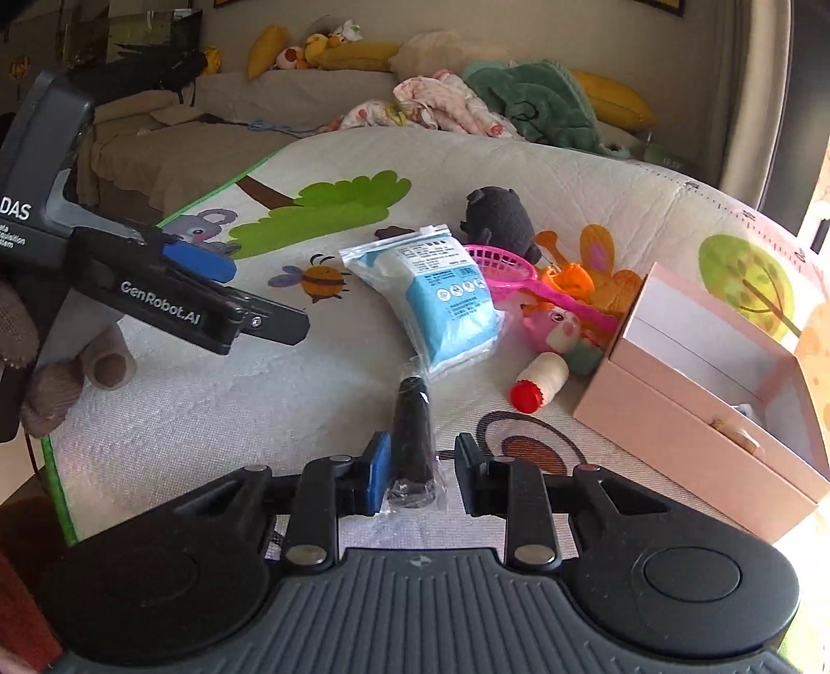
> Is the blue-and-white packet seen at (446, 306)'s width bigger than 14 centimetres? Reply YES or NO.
NO
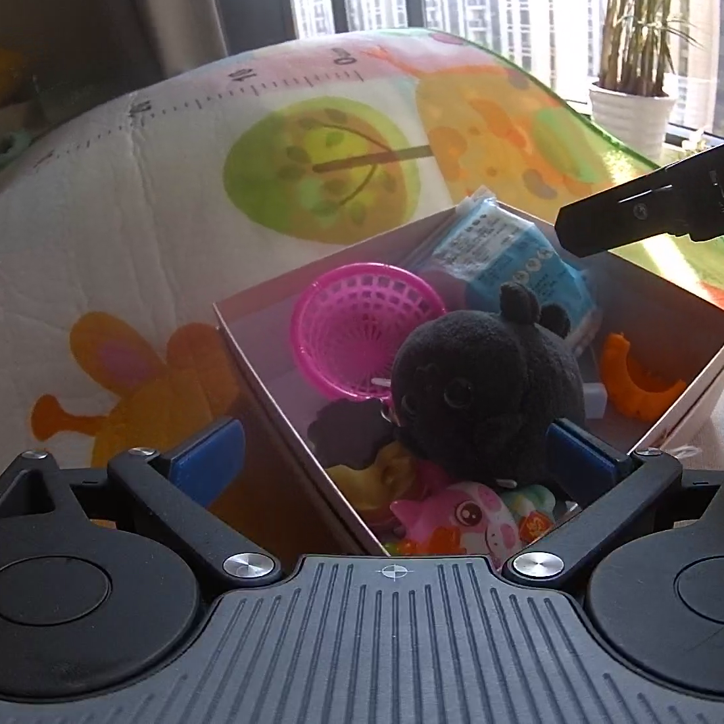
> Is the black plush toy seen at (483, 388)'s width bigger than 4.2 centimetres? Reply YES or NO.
YES
